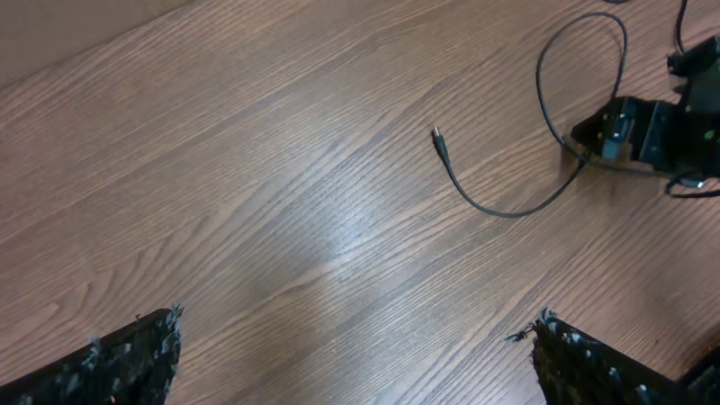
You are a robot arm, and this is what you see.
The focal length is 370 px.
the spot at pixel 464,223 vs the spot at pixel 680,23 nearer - the spot at pixel 464,223
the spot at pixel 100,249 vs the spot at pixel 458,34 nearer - the spot at pixel 100,249
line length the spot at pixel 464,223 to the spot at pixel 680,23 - 464 mm
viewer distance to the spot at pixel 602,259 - 477 mm
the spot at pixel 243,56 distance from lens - 467 mm
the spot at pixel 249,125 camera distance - 454 mm
